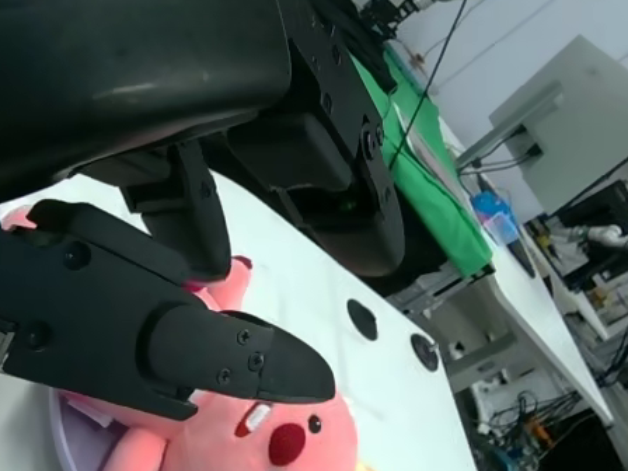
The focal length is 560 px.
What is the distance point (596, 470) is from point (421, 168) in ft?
7.33

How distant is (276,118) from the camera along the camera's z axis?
121 millimetres

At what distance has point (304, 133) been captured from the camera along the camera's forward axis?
0.394ft

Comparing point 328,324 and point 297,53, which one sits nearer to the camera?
point 297,53

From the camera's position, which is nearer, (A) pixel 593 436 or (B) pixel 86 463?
(B) pixel 86 463

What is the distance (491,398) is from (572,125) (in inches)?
72.20

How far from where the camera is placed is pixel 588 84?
1.42m

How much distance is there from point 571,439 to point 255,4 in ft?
10.05

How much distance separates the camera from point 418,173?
100.0 cm

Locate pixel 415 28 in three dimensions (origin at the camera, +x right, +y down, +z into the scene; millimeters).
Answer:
(338, -692, 1869)

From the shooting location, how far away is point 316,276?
65.5 cm

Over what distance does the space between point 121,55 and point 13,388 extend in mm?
278

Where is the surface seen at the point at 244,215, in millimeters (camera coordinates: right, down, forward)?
(-76, -22, 604)

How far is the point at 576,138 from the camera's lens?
4.673 ft

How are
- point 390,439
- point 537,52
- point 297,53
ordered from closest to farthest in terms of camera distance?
point 297,53 → point 390,439 → point 537,52

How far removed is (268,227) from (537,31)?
1.74 meters

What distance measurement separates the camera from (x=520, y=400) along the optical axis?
8.998ft

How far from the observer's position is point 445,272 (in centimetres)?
111.7

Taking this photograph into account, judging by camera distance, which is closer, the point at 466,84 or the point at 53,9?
the point at 53,9

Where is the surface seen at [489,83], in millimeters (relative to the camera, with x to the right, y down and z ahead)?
(652, -565, 2082)

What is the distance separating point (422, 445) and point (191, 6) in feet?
2.03

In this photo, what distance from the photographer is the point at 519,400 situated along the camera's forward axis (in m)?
2.75

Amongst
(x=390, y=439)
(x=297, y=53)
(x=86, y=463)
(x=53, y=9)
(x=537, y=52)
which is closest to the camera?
(x=53, y=9)
